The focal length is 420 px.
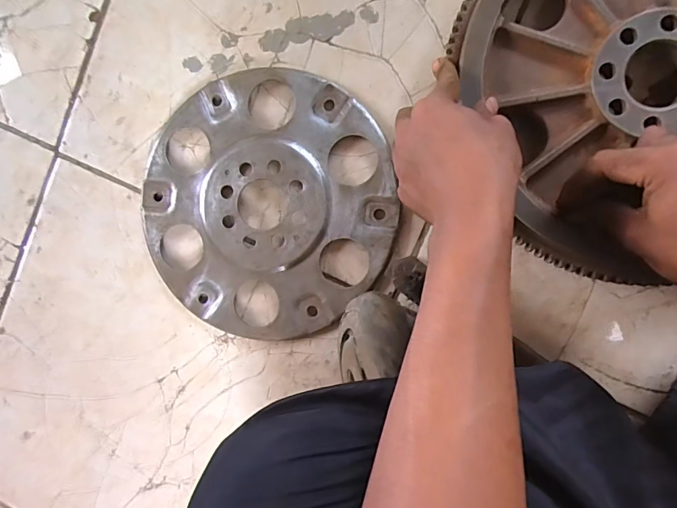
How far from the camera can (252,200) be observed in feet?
1.413

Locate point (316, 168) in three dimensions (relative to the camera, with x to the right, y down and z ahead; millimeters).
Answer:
(-21, -82, 409)

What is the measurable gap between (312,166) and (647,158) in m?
0.266

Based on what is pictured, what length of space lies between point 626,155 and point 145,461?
53.4 cm

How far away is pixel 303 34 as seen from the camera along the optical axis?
415mm

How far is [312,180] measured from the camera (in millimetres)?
408

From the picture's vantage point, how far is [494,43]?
344 millimetres

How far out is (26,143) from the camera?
0.475 meters

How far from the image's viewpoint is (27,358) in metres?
0.481

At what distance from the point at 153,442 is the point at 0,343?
8.23 inches

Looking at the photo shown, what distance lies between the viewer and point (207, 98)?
42.7 centimetres

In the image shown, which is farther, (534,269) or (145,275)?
(145,275)

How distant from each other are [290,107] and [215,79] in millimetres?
81

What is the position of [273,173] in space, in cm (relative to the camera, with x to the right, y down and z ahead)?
(-6.2, -7.8, 41.4)

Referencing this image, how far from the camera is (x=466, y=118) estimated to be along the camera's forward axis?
0.899 ft

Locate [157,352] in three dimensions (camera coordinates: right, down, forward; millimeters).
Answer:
(-192, 105, 458)

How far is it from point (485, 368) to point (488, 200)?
0.318 feet

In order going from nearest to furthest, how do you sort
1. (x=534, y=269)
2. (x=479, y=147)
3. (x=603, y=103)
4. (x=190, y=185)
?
(x=479, y=147)
(x=603, y=103)
(x=534, y=269)
(x=190, y=185)

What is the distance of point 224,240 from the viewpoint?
1.402 ft

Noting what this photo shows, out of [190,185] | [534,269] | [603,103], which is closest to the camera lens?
[603,103]

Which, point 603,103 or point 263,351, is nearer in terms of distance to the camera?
point 603,103

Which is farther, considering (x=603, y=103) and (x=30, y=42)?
(x=30, y=42)

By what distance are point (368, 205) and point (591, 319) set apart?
22.9 centimetres
